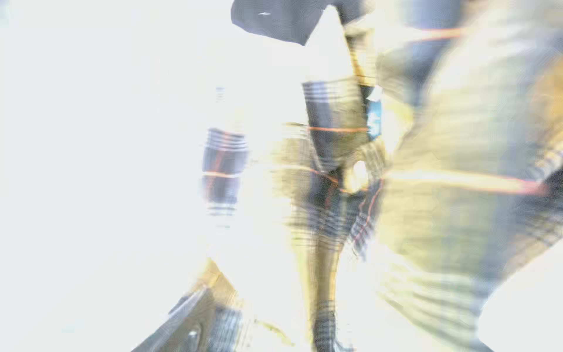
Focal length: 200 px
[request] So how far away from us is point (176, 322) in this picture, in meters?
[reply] 0.069
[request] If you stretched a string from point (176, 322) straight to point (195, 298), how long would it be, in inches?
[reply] 0.6
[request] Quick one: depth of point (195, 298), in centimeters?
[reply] 8.3
